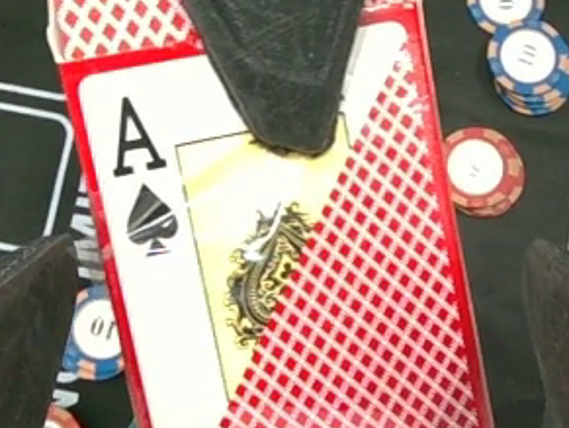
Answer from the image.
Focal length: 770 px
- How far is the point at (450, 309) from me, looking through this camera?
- About 5.5 in.
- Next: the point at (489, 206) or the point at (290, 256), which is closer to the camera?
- The point at (290, 256).
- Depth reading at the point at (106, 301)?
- About 14.4 in.
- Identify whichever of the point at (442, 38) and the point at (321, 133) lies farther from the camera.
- The point at (442, 38).
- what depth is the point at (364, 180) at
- About 5.4 in.
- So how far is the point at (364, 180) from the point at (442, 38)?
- About 10.8 in.
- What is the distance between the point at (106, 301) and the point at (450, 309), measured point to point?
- About 9.9 in.
